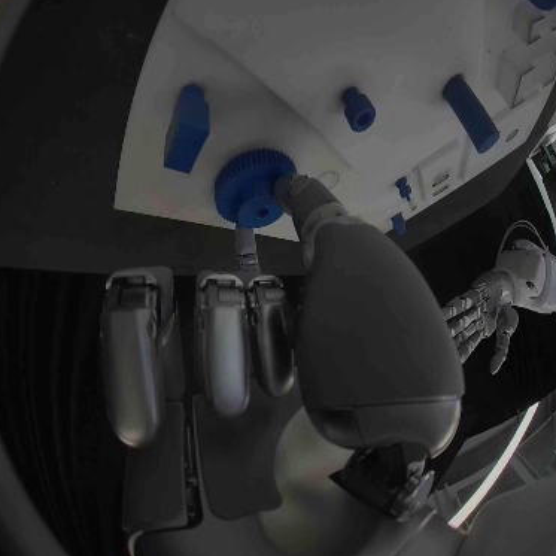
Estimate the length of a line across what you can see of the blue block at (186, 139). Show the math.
True size ≈ 3.2 cm
Edge pixels: (178, 170), (201, 86)
Size in pixels = √((201 − 178)² + (170 − 86)²) = 87 px
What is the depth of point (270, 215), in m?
0.147
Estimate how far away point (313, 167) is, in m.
0.147
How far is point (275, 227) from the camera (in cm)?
20.9
